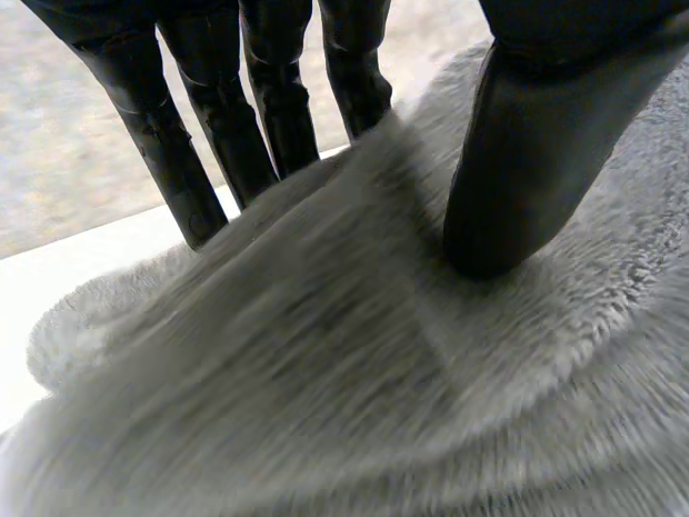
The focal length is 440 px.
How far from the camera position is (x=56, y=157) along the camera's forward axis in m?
0.596

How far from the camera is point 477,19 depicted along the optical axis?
83.1 centimetres

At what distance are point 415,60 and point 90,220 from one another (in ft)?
2.006

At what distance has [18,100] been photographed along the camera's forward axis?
0.559 meters

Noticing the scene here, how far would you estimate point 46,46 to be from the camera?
0.555m

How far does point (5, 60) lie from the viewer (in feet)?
1.777

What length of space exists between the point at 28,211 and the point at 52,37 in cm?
23.3

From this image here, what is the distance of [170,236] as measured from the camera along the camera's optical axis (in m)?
0.535

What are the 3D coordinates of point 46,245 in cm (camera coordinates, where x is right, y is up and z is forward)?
(-42.6, 1.9, 61.7)

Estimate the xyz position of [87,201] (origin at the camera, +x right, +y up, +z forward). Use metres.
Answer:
(-0.373, 0.082, 0.629)

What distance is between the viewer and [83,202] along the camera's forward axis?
627 mm

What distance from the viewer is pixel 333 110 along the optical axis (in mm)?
760

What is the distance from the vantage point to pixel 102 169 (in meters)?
0.626

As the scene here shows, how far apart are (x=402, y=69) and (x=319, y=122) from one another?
0.621 feet

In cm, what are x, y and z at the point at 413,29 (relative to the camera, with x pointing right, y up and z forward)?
(12.4, 41.0, 77.9)
